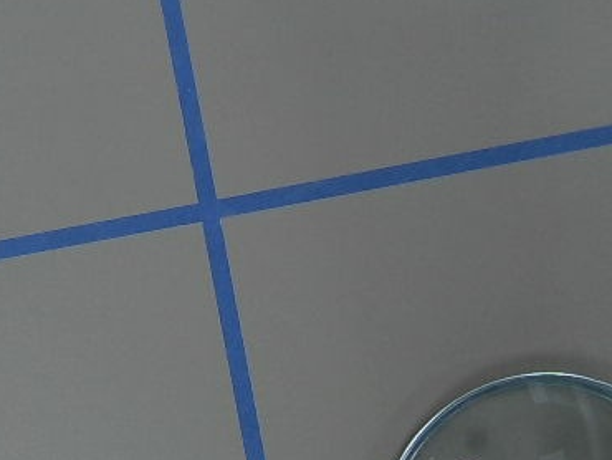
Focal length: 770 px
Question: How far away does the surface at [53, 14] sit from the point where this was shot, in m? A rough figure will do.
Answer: Approx. 0.40m

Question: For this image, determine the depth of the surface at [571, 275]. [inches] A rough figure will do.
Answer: Approx. 16in

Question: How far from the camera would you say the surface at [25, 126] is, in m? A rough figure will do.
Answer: Approx. 0.40m

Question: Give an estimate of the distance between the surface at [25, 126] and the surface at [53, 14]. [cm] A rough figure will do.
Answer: Approx. 6cm

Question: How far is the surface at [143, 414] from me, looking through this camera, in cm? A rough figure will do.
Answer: Approx. 40cm

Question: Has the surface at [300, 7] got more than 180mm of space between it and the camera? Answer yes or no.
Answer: Yes

